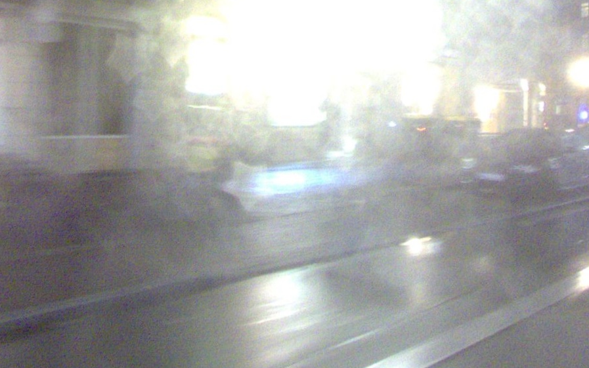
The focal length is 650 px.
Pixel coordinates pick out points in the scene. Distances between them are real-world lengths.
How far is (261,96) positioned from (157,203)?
24.3ft

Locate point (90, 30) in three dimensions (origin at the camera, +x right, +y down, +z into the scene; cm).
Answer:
(-425, -308, 1302)

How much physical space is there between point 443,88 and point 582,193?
863cm

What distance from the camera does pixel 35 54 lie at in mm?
11779

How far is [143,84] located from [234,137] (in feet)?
12.0

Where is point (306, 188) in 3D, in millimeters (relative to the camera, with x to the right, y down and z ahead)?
(191, 75, 12471)

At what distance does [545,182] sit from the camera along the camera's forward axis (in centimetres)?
1419

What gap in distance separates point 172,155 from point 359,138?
7.59 m

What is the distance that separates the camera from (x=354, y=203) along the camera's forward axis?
1146 cm

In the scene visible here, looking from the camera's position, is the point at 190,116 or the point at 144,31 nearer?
the point at 190,116

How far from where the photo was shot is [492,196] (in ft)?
46.8

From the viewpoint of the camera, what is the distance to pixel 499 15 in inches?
1042

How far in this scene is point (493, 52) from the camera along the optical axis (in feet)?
86.6

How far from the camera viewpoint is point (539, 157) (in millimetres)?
14130

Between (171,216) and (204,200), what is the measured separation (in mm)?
1457

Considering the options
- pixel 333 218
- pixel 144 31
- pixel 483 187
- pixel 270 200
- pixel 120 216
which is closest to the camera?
pixel 120 216

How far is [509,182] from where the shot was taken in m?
14.3

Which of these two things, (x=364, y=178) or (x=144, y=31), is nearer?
(x=144, y=31)

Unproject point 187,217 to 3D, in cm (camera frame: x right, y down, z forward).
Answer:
(-147, 45, 891)

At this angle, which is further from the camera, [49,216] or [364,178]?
[364,178]

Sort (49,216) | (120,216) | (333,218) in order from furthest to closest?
(333,218), (120,216), (49,216)

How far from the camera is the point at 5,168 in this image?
10993 millimetres

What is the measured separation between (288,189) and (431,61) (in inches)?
486
